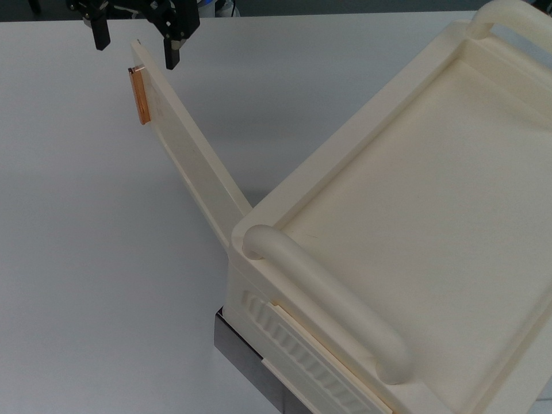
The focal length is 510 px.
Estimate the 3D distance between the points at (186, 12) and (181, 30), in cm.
1.9
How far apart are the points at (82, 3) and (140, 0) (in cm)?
9.0
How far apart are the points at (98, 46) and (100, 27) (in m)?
0.02
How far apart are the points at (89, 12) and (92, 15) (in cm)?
0.4
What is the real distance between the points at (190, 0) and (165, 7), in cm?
3.4
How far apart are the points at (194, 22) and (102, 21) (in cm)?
11.9
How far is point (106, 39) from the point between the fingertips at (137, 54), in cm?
4.4
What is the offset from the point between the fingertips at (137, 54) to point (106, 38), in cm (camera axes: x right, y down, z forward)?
-3.8, -2.1, 0.9
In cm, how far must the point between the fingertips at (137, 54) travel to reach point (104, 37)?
4.5
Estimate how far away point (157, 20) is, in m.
0.53
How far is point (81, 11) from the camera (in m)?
0.58
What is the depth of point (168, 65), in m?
0.57
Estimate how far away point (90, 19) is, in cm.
57.2
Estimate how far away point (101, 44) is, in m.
0.60
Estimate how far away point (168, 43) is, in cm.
55.5
